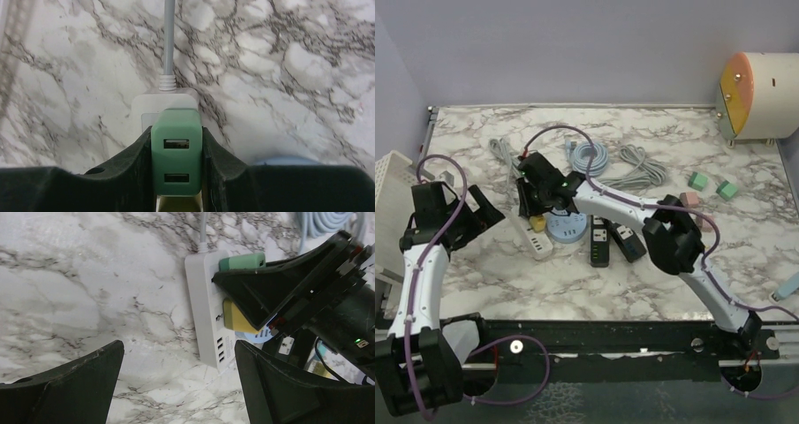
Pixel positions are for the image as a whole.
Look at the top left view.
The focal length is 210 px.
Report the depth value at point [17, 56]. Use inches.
About 9.7 inches.
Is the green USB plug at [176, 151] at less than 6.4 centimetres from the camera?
no
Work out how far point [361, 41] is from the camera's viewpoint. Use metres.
0.134 metres from the camera.
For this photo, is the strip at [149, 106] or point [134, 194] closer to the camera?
Closer: point [134, 194]
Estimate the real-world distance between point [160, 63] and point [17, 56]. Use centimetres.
That's roughly 19.4 centimetres.
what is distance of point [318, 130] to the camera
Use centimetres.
About 15.2 centimetres.
